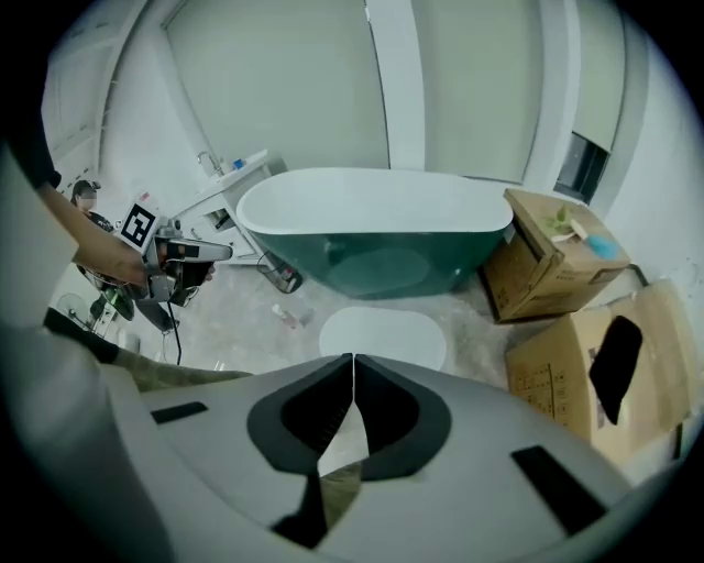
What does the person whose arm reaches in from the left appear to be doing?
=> They appear to be operating a hand-held gripper device with a square black-and-white marker on it.
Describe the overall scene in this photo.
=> A wide fisheye view shows a bathroom-like space with a freestanding tub, green outside and white inside, in front of large pale panels. Cardboard boxes stand on the right, and a white sink cabinet is on the left near an arm holding a gripper device. A pale oval mat lies on the floor, and dark gripper jaws show at the bottom.
How far is the bath mat at x=383, y=337 from me, looking through this camera in millimeters? No need to be exact. Tell me briefly.
=> Approximately 896 millimetres.
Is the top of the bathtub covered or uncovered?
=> The top of the bathtub is uncovered, leaving its white interior visible.
